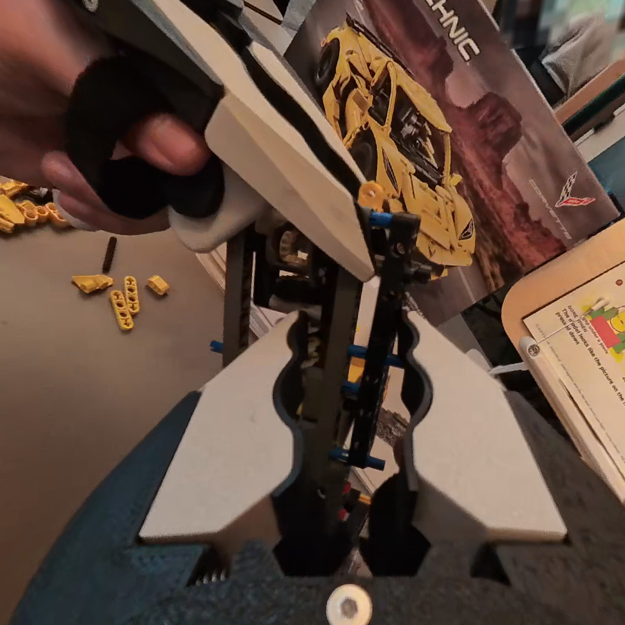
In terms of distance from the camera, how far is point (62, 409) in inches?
9.31

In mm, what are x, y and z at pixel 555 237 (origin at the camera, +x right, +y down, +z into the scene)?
(249, -75, 362)

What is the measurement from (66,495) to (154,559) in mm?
201

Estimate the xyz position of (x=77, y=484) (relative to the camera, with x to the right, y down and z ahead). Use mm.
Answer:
(-132, 99, 220)

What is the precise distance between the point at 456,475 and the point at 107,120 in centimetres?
13.5

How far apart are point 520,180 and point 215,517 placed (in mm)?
419

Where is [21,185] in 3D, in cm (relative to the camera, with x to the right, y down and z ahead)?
(-19.4, -8.2, 29.1)

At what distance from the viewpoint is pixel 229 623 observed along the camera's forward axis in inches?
1.80

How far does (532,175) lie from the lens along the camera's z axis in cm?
36.5

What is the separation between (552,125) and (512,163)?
0.143ft

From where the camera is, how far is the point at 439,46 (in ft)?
1.287

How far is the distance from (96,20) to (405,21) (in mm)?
399

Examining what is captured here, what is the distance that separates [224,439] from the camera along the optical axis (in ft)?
0.263

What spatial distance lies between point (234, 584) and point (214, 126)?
0.364 feet

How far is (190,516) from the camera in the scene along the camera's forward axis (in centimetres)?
6.4

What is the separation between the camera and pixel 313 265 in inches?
5.49

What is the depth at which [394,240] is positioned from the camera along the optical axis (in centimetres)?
12.8

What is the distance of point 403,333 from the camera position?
0.121 m
